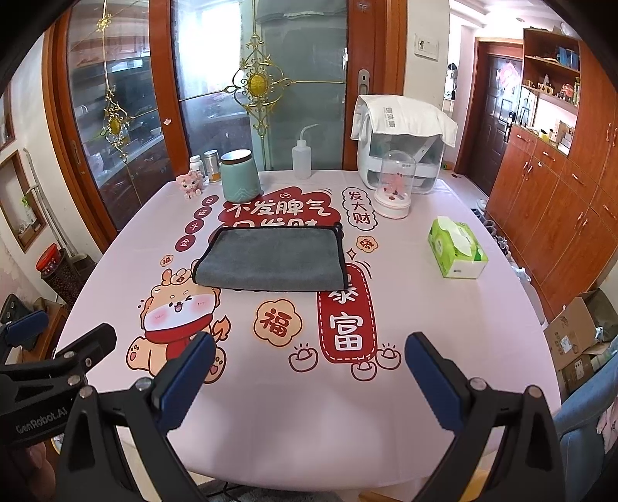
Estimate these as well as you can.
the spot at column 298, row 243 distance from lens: 512 mm.
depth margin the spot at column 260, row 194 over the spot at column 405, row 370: 370 mm.
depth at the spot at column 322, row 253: 481 mm.
